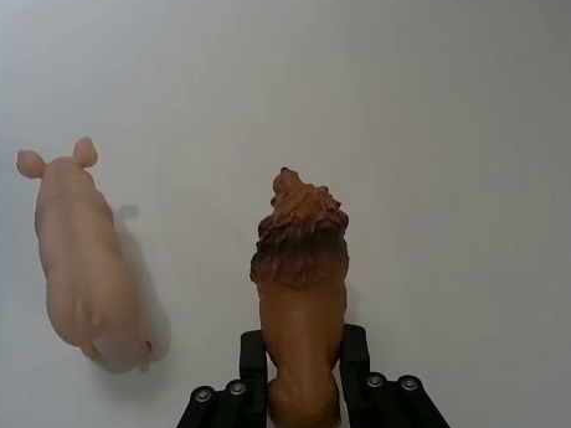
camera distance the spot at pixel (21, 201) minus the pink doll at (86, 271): 0.08 m
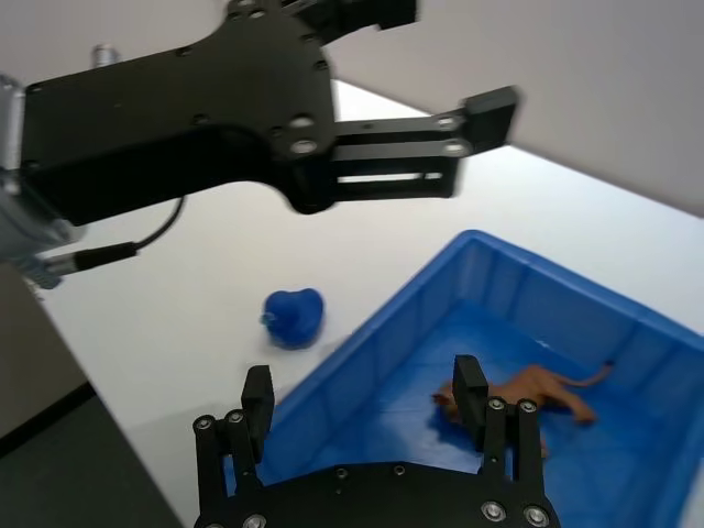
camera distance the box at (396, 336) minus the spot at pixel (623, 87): -0.12 m
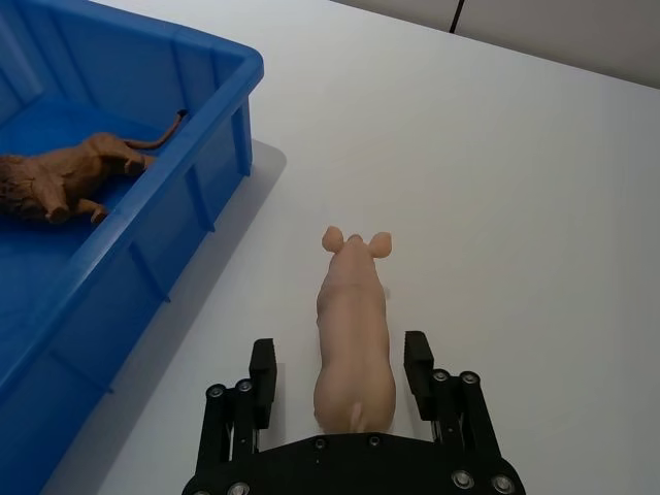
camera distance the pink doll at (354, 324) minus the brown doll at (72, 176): -0.06 m
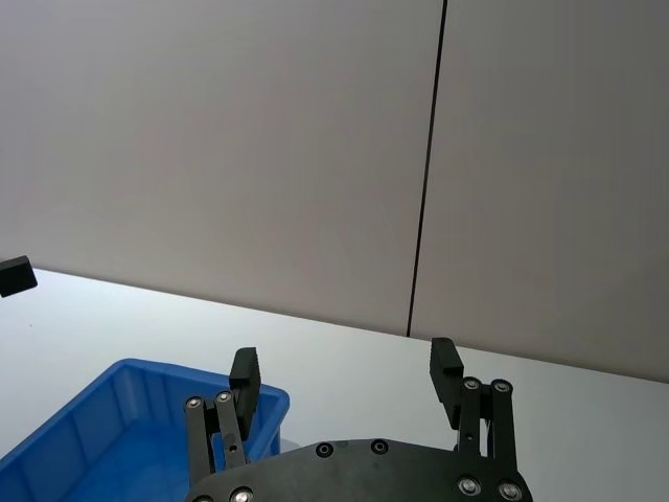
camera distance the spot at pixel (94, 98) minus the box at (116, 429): 0.20 m
